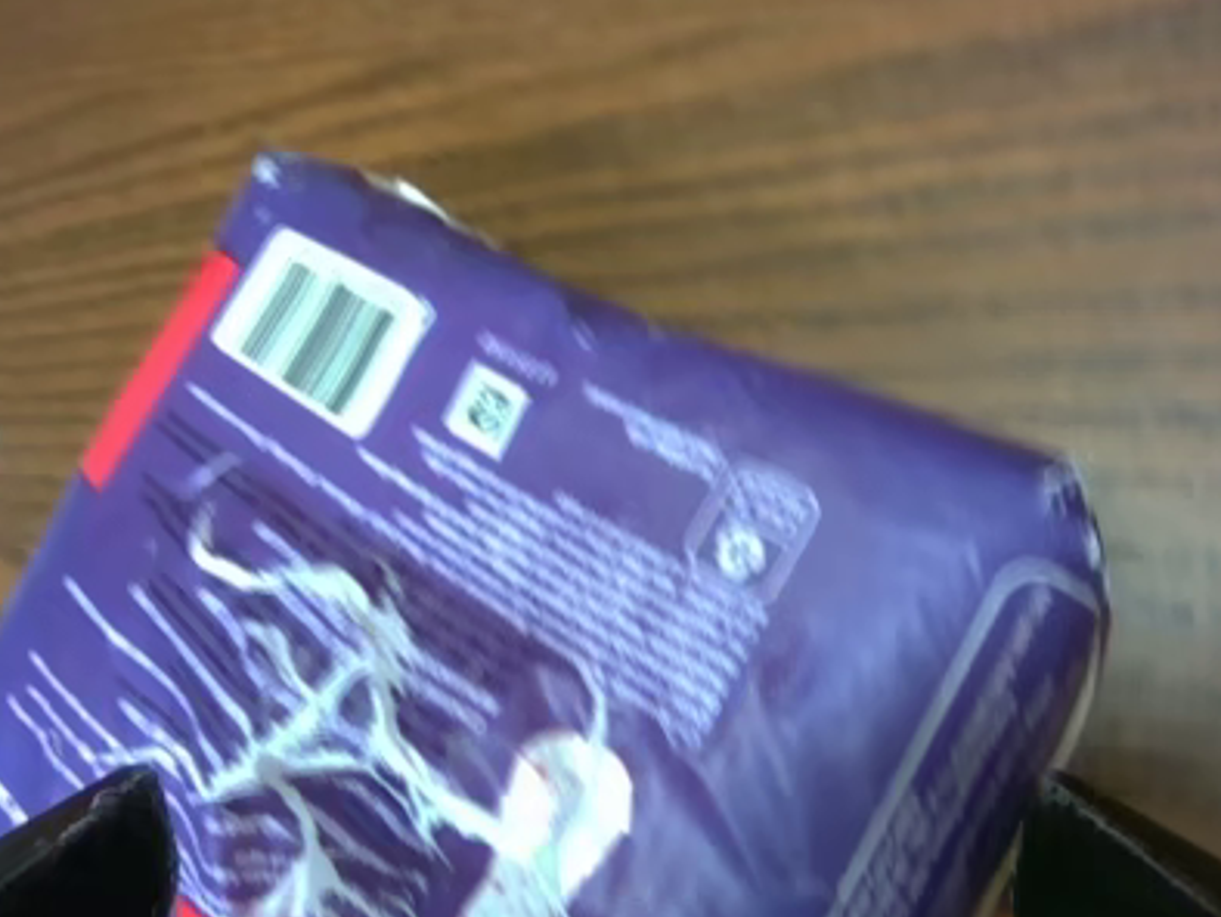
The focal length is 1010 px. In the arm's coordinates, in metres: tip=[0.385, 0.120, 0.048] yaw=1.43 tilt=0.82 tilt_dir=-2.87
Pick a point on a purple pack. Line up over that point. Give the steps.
Purple pack: pixel (574, 627)
Spot straight below the gripper: (601, 824)
Error right in the image ~ -0.003 m
Error up in the image ~ 0.019 m
Image right, in the arm's axes = (cos(yaw), sin(yaw)) = (cos(1.43), sin(1.43)) = (0.140, 0.990)
Image up, in the arm's axes = (-sin(yaw), cos(yaw)) = (-0.990, 0.140)
Move = error right * image right + error up * image up = -0.003 * (0.140, 0.990) + 0.019 * (-0.990, 0.140) = (-0.019, 0.000) m
New position = tip + move = (0.385, 0.120) + (-0.019, 0.000) = (0.366, 0.120) m
Distance to move = sqrt((-0.019)**2 + 0.000**2) = 0.019 m
Lined up to begin with (within 0.02 m)? 0.019 < 0.02, so yes
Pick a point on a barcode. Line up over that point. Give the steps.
Barcode: pixel (320, 326)
Spot straight below the gripper: (601, 824)
Error right in the image ~ -0.040 m
Error up in the image ~ 0.060 m
Image right, in the arm's axes = (cos(yaw), sin(yaw)) = (cos(1.43), sin(1.43)) = (0.140, 0.990)
Image up, in the arm's axes = (-sin(yaw), cos(yaw)) = (-0.990, 0.140)
Move = error right * image right + error up * image up = -0.040 * (0.140, 0.990) + 0.060 * (-0.990, 0.140) = (-0.065, -0.031) m
New position = tip + move = (0.385, 0.120) + (-0.065, -0.031) = (0.320, 0.089) m
Distance to move = sqrt((-0.065)**2 + (-0.031)**2) = 0.072 m
Lined up to begin with (within 0.02 m)? 0.072 >= 0.02, so no
